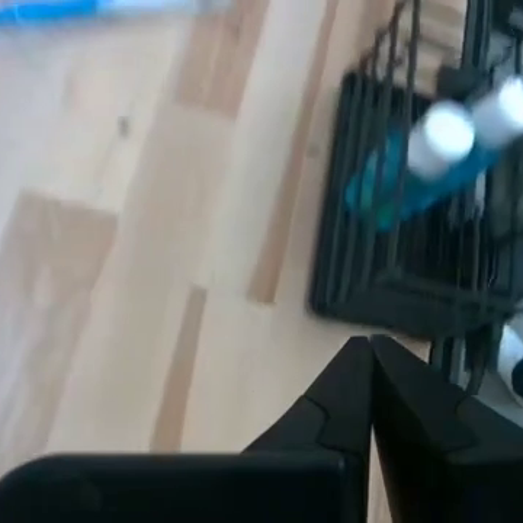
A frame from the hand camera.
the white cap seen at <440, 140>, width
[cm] 2.3
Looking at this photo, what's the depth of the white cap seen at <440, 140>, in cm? 19.0
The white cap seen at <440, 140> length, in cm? 3.3
